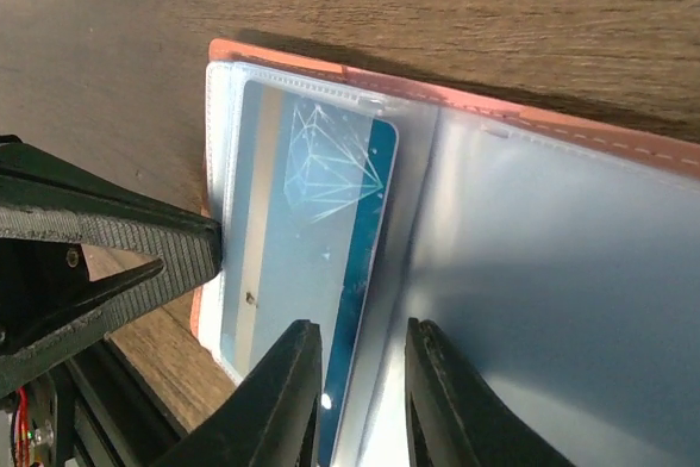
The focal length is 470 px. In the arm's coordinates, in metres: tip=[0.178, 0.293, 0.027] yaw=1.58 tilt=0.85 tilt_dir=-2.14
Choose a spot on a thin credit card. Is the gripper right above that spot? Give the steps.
Thin credit card: at (314, 160)
Where the gripper would land: (385, 340)
Gap right in the picture: about -0.017 m
Gap up in the picture: about 0.039 m
Picture right, in the arm's axes = (cos(yaw), sin(yaw)) = (cos(1.58), sin(1.58)) = (-0.009, 1.000)
Picture up, in the arm's axes = (-sin(yaw), cos(yaw)) = (-1.000, -0.009)
Move = gap right * picture right + gap up * picture up = -0.017 * (-0.009, 1.000) + 0.039 * (-1.000, -0.009) = (-0.039, -0.017) m
Goal = tip + move = (0.178, 0.293) + (-0.039, -0.017) = (0.139, 0.276) m
Distance to move = sqrt((-0.039)^2 + (-0.017)^2) = 0.043 m
Lined up (within 0.02 m)? 0.043 >= 0.02, so no
